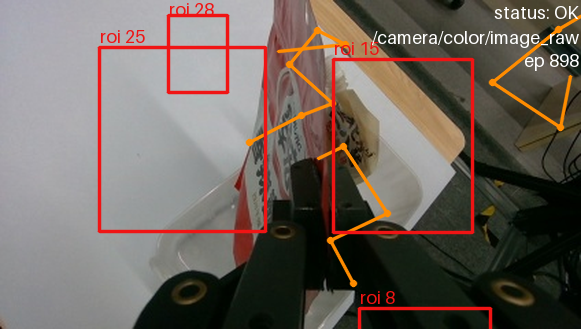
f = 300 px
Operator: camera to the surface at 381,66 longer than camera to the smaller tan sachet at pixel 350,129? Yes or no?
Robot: yes
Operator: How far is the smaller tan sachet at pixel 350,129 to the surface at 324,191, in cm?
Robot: Close to 18.9 centimeters.
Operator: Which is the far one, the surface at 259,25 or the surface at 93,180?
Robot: The more distant is the surface at 259,25.
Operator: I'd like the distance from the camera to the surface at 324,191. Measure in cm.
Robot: Maybe 8.8 centimeters.
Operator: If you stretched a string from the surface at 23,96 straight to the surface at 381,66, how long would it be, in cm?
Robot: Estimated: 48.4 centimeters.
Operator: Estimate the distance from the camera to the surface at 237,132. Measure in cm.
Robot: About 36.6 centimeters from the camera.
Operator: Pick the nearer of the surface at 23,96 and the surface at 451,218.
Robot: It's the surface at 23,96.
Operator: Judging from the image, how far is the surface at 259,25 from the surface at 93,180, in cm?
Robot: About 30.0 centimeters, straight-line.
